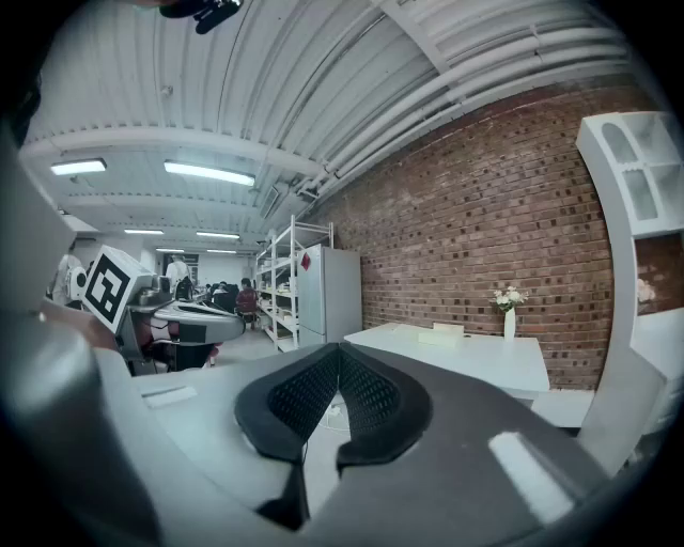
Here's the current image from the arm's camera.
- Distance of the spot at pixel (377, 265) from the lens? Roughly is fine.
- 170 cm, roughly.
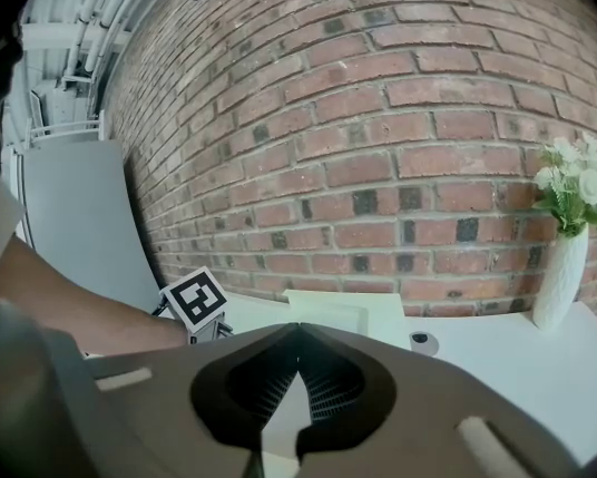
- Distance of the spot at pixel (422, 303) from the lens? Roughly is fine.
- 28 cm, roughly.
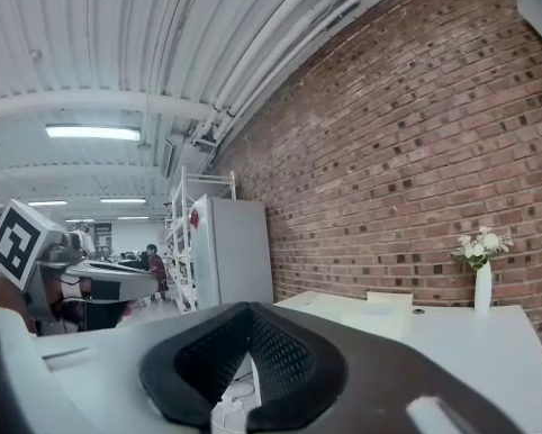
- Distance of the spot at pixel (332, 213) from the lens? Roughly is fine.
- 106 cm, roughly.
